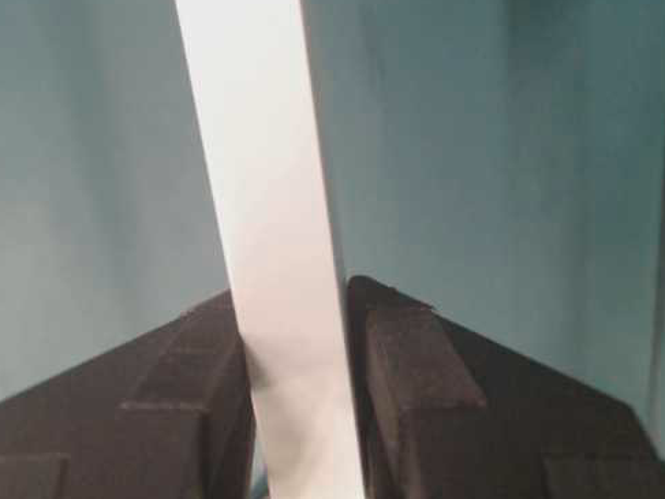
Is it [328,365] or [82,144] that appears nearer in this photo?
[328,365]

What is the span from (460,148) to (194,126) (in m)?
0.12

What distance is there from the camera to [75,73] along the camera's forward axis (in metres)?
0.39

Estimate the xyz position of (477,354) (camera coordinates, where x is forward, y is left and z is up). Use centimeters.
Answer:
(10.7, -1.7, -1.3)

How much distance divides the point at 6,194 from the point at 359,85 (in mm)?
171

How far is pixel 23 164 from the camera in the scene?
40.3 cm

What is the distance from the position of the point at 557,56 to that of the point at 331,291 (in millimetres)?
290

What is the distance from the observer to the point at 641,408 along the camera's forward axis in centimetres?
45.5

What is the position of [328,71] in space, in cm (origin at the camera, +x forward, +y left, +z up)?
(38.6, 0.2, 7.7)

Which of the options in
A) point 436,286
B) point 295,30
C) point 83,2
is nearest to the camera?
point 295,30

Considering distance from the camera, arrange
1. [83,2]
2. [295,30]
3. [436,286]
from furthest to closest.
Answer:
[436,286] → [83,2] → [295,30]

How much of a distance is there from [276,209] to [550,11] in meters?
0.29

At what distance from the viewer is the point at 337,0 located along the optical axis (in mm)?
373

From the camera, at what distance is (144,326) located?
439 mm

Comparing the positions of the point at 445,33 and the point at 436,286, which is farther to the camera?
the point at 436,286

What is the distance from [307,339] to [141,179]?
0.30 metres

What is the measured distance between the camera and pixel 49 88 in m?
0.39

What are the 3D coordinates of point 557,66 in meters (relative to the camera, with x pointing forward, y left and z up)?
(0.383, -0.096, 0.078)

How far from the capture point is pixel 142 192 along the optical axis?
408 mm

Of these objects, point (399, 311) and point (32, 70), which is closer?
point (399, 311)

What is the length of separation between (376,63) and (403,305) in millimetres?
266

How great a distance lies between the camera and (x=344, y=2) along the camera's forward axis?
37.3 centimetres

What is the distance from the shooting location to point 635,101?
38.9 cm
